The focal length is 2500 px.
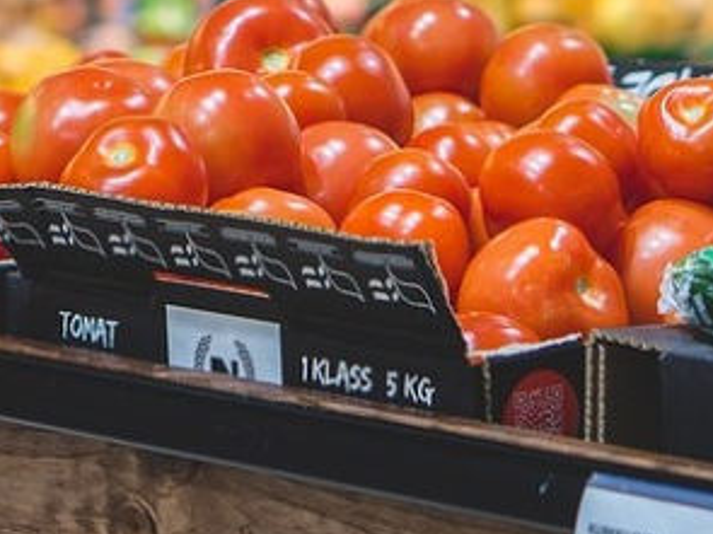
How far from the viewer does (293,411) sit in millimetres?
1725

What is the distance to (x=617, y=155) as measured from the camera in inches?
81.3

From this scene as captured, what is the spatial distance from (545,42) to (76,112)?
1.52 ft

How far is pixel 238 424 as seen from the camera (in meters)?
1.75

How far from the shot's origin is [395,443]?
1673 millimetres

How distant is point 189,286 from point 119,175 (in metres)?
0.17

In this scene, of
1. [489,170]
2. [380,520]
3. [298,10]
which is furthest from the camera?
[298,10]

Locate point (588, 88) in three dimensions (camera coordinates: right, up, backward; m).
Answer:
(0.21, 0.16, -2.24)

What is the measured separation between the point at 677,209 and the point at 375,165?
0.25 meters

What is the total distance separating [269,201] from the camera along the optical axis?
1.98 meters

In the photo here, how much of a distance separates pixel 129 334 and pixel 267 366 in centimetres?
13

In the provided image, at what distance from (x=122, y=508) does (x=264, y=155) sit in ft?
1.14

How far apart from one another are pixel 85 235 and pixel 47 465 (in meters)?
0.18

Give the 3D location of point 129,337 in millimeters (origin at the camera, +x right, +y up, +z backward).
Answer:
(-169, -52, -1864)

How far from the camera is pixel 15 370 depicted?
187cm

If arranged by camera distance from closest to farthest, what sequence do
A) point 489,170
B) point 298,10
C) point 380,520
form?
point 380,520
point 489,170
point 298,10

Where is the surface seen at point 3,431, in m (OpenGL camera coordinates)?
(-0.27, -0.12, -1.90)

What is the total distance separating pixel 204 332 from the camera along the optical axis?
1822 millimetres

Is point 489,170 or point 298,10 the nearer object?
point 489,170

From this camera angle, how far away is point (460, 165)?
2.17 meters

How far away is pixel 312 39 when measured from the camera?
237cm
